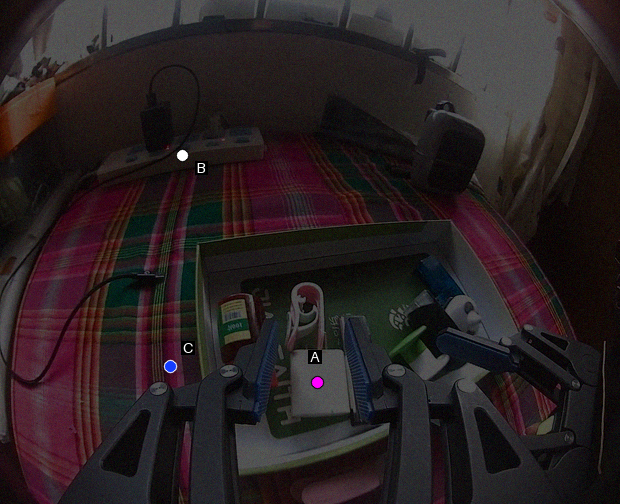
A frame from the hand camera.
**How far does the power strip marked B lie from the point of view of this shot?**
About 0.261 meters

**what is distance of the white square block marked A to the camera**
About 0.122 meters

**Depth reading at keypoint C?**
About 0.130 meters

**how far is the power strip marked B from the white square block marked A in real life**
About 0.305 meters

